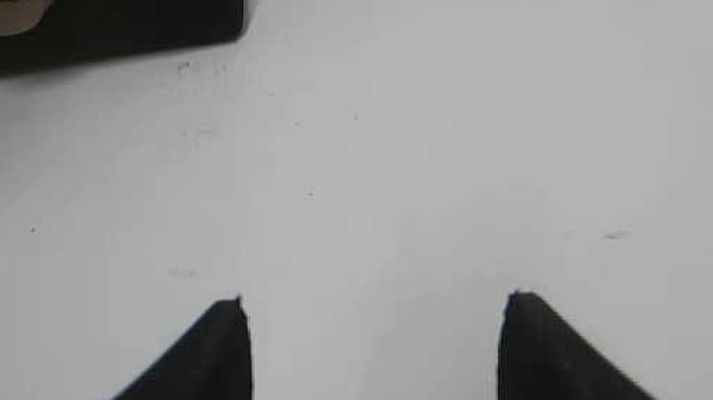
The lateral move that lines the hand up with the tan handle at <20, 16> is 200 mm to the left.
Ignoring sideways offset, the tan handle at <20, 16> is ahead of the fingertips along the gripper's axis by 320 mm.
